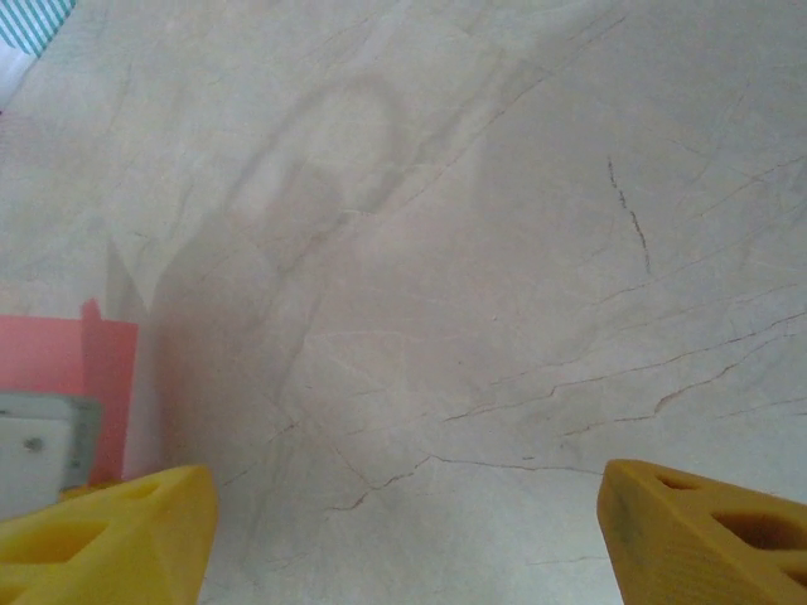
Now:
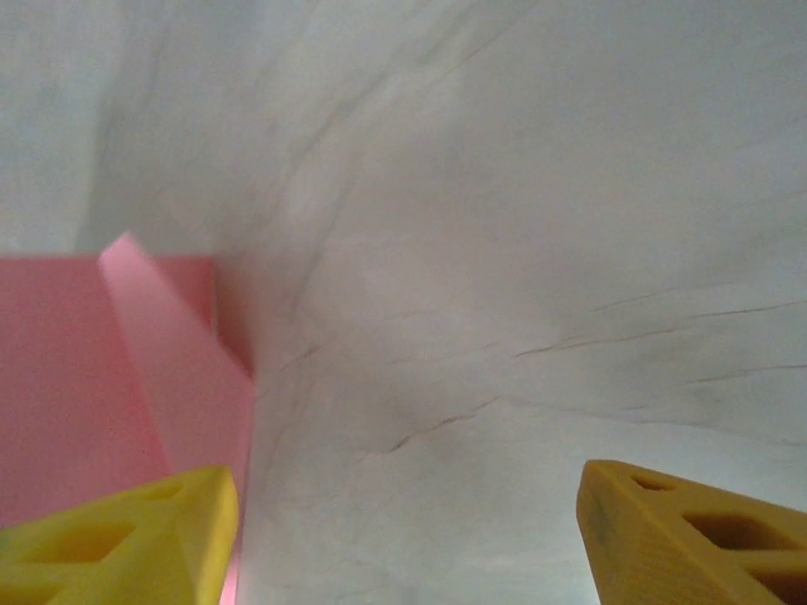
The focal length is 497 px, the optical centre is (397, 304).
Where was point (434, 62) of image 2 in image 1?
[380, 208]
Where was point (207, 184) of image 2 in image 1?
[215, 294]
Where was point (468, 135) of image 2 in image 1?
[403, 259]
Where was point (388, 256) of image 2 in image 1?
[349, 348]
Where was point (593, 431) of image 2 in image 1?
[498, 480]
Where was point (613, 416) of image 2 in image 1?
[511, 467]
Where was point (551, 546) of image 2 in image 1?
[475, 582]
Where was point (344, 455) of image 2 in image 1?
[315, 516]
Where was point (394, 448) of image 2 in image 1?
[354, 506]
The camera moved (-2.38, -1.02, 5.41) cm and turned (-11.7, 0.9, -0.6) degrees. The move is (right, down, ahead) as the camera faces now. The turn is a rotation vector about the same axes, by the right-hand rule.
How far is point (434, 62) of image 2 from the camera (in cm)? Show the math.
Match in image 1: (380, 208)
Lens distortion: small
Corrected for the turn = (380, 208) rotated by (11.7, -0.9, 0.6) degrees = (372, 96)
Parallax in x = 372 − 434 = -62 px
Pixels from centre = 372 − 397 = -25 px
Depth = (focal length × move right − pixels from centre × move ahead) / parallax = (497 × (-2.38) − (-25) × 5.41) / (-62) = (-1182.86 − (-135.25)) / (-62) = -1047.61 / (-62) = 16.9 cm
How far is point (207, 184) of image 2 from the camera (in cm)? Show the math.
Match in image 1: (215, 294)
Lens distortion: small
Corrected for the turn = (215, 294) rotated by (11.7, -0.9, 0.6) degrees = (202, 188)
Parallax in x = 202 − 207 = -5 px, too small to triangulate
Estimated depth ≈ 23.6 cm
